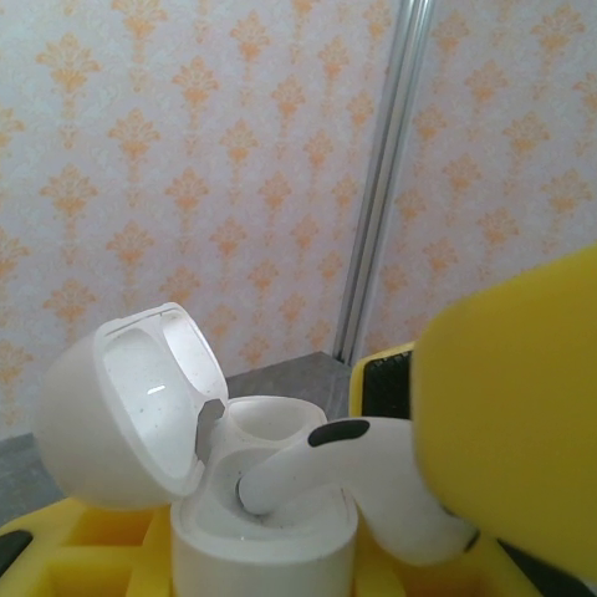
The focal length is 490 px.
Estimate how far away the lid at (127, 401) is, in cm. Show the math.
Physical size ≈ 2.4 cm
Endpoints: (104, 324), (159, 504)
Size in the image = √((159 − 104)² + (504 − 324)²) = 188 px
Depth = focal length × physical size ÷ size in the image = 490 × 2.4 ÷ 188 = 6.3 cm
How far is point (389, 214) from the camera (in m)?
0.799
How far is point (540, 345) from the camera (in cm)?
3.1
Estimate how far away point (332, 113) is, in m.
0.701
